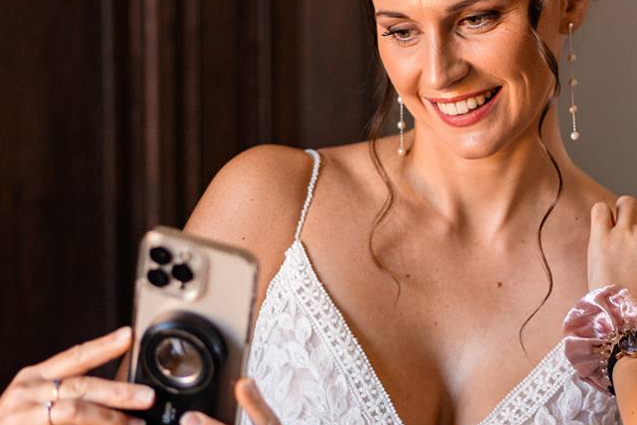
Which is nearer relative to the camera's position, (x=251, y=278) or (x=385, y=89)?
(x=251, y=278)

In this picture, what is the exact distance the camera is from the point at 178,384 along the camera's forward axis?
0.99 metres

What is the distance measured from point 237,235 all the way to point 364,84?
0.57 meters

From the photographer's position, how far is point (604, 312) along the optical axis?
1270 millimetres

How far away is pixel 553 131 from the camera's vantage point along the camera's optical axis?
1611 mm

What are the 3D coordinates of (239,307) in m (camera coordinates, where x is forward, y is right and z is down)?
(0.97, -0.05, 0.06)

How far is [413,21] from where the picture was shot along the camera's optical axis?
142 cm

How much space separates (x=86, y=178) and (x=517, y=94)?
2.24ft

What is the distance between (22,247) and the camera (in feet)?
6.19

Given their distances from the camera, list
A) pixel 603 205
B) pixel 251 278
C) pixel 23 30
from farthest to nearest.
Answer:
pixel 23 30
pixel 603 205
pixel 251 278

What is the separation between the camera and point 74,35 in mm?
1896

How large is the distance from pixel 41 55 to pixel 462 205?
1.99 ft

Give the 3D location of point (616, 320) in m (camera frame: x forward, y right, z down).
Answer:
(1.26, 0.25, 0.09)

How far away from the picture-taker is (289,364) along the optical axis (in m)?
1.42

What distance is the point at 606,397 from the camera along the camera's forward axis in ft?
4.69

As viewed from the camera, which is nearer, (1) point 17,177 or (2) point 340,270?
(2) point 340,270

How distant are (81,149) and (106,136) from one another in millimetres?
35

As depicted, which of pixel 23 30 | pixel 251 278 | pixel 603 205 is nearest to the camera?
pixel 251 278

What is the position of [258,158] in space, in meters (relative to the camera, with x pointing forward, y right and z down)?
(1.51, -0.06, -0.05)

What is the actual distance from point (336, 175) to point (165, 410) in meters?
0.59

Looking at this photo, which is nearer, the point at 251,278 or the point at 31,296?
the point at 251,278

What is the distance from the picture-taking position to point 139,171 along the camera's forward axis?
193 centimetres

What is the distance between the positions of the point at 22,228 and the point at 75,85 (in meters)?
0.19
